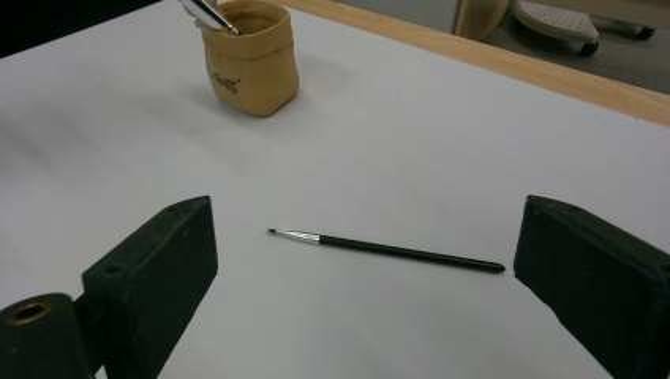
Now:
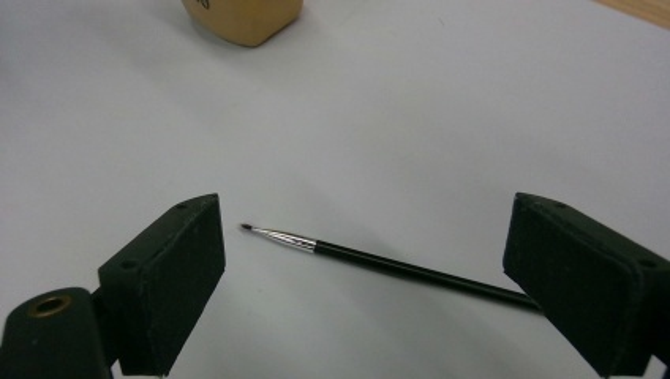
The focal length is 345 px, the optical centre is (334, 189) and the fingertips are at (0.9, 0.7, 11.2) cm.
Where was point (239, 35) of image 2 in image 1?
[255, 109]
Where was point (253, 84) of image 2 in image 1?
[268, 141]
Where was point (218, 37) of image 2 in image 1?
[240, 111]
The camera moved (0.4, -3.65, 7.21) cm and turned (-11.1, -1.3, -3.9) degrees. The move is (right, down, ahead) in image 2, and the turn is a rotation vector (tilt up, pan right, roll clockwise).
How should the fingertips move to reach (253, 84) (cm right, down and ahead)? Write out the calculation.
Same point in image 1: (268, 141)
Lens distortion: small
With the camera's turn undone = (268, 141) rotated by (11.1, 1.3, 3.9) degrees = (279, 66)
Parallax in x = 279 - 253 = 26 px
Pixels from centre = 279 - 334 = -55 px
Depth = (focal length * move right - pixels from centre * move ahead) / parallax = (345 * 0.4 - (-55) * 7.21) / 26 = (138 - (-396.55)) / 26 = 534.55 / 26 = 20.6 cm
Right of the camera = (x - centre x) * depth / focal length = (253 - 334) * 20.6 / 345 = -4.8 cm
Down from the camera = (y - centre y) * depth / focal length = (84 - 189) * 20.6 / 345 = -6.3 cm
From the fingertips = (right, down, depth) - fingertips = (-4.8, -6.3, 20.6) - (0.9, 0.7, 11.2) = (-5.7, -7.0, 9.4) cm
Would the fingertips close on that exact spot? no
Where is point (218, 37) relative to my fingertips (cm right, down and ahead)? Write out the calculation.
Same point in image 1: (240, 111)
Lens distortion: small
With the camera's turn undone = (240, 111) rotated by (11.1, 1.3, 3.9) degrees = (251, 31)
Parallax in x = 251 - 218 = 33 px
Pixels from centre = 251 - 334 = -83 px
Depth = (focal length * move right - pixels from centre * move ahead) / parallax = (345 * 0.4 - (-83) * 7.21) / 33 = (138 - (-598.43)) / 33 = 736.43 / 33 = 22.3 cm
Right of the camera = (x - centre x) * depth / focal length = (218 - 334) * 22.3 / 345 = -7.5 cm
Down from the camera = (y - centre y) * depth / focal length = (37 - 189) * 22.3 / 345 = -9.8 cm
From the fingertips = (right, down, depth) - fingertips = (-7.5, -9.8, 22.3) - (0.9, 0.7, 11.2) = (-8.4, -10.5, 11.1) cm
Would the fingertips close on that exact spot? no
